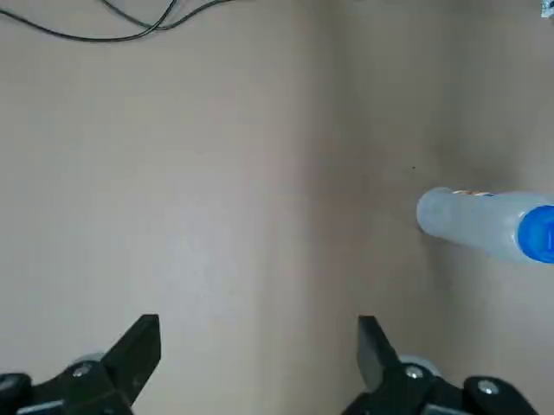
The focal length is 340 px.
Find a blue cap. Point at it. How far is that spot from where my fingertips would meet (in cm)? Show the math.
Where the fingertips would meet: pixel (260, 321), depth ≈ 15.6 cm
Blue cap: pixel (535, 233), depth ≈ 35.0 cm
Forward = object depth − fingertip depth = 35.0 − 15.6 = 19.4 cm
Right of the fingertips ≈ 27.9 cm
Down from the fingertips ≈ -2.9 cm
Total distance = √(forward² + right² + down²) = √(19.4² + 27.9² + (-2.9)²) = 34.1 cm
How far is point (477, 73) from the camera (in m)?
0.578
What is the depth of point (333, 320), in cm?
61.0
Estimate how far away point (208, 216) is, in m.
0.583
